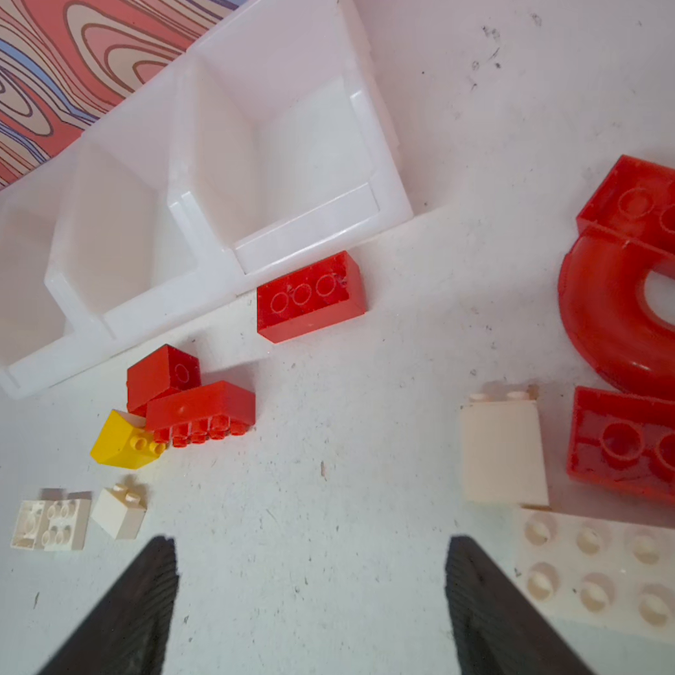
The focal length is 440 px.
Q1. Still short of the yellow brick near x=124, y=447 after the jaws advance 120 mm straight ahead? Yes or no?
A1. yes

Q2. how far is the white lego brick near x=633, y=579 away from the gripper tips
Report lengths in mm.
A2. approximately 125 mm

Q3. Is the yellow brick near x=124, y=447 sitting left or right of the fingertips?
A3. left

